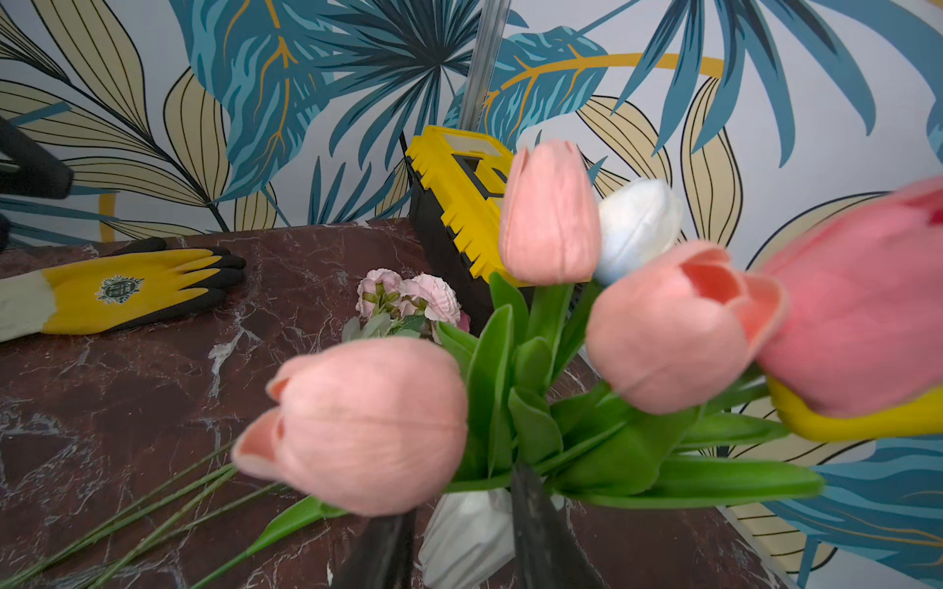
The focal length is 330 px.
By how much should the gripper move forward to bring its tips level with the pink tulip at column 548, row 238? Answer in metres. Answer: 0.034 m ahead.
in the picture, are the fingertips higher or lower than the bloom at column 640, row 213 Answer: In the picture, the fingertips appear lower than the bloom at column 640, row 213.
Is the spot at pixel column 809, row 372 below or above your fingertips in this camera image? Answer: In the camera image, the spot at pixel column 809, row 372 is above the fingertips.
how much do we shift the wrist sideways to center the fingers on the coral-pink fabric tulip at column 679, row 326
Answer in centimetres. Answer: Something like 4.1 cm to the right.
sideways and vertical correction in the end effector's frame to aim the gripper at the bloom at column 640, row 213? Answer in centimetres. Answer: The in-plane displacement from the gripper axis to the bloom at column 640, row 213 amounts to 5.3 cm to the right and 6.2 cm up.
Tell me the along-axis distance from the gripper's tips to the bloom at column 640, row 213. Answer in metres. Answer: Approximately 0.039 m.
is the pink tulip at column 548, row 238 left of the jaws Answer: No
